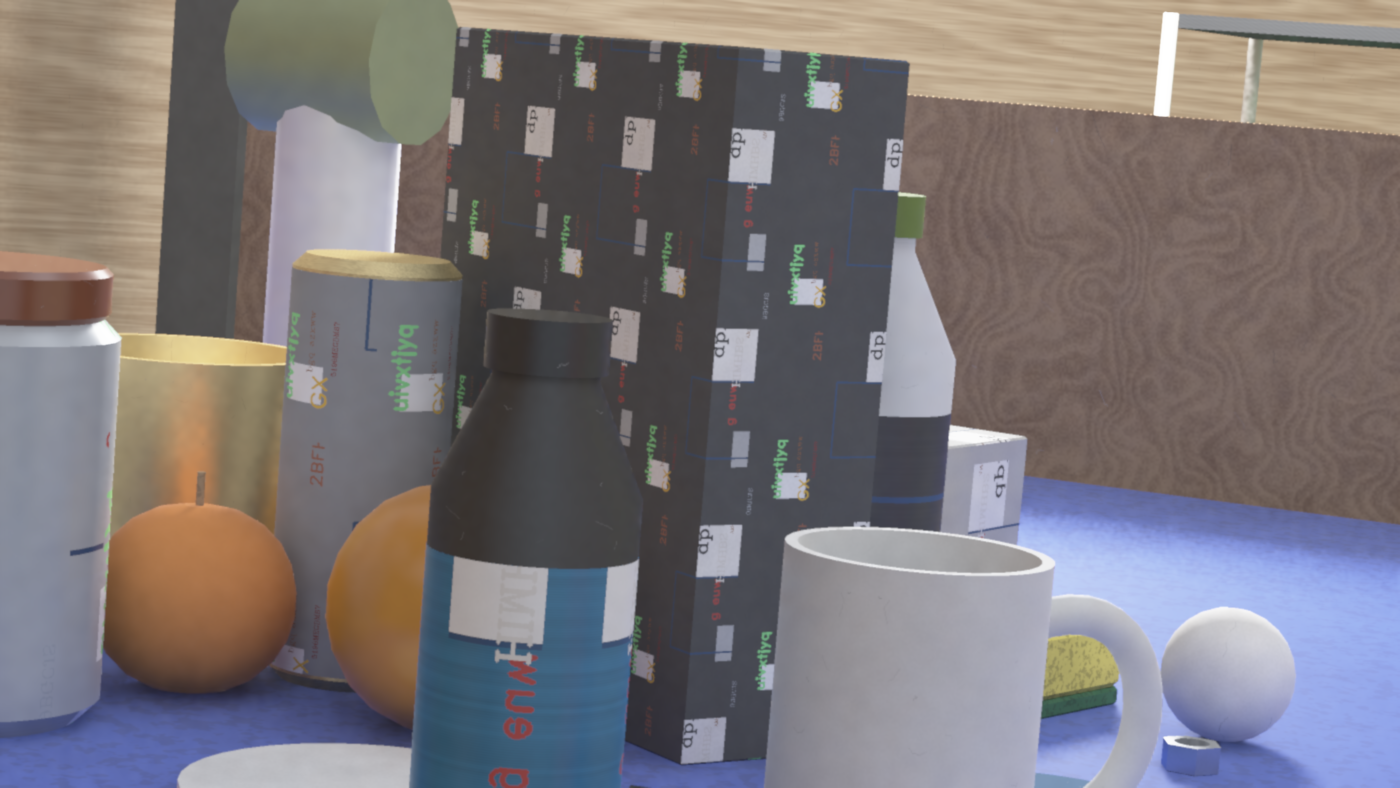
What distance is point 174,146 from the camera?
3196 millimetres

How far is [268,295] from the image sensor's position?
1.252m

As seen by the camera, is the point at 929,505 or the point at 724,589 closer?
the point at 724,589

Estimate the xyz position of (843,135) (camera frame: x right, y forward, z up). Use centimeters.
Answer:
(4.2, 86.8, 7.5)

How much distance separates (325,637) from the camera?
3.027ft

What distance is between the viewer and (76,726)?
855 millimetres

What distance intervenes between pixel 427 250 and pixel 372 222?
1.542 feet

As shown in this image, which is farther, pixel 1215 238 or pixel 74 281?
pixel 1215 238

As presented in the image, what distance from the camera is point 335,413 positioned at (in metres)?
0.916

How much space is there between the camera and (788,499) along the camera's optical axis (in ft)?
2.870

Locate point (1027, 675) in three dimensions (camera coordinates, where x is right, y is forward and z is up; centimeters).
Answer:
(7.8, 71.2, -6.7)

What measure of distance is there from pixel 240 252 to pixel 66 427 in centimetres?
93.6

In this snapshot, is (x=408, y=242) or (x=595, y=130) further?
(x=408, y=242)

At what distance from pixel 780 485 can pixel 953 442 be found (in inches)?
8.81

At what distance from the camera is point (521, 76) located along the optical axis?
3.092 ft

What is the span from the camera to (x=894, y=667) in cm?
69.9

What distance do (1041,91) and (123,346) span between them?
312.9 centimetres

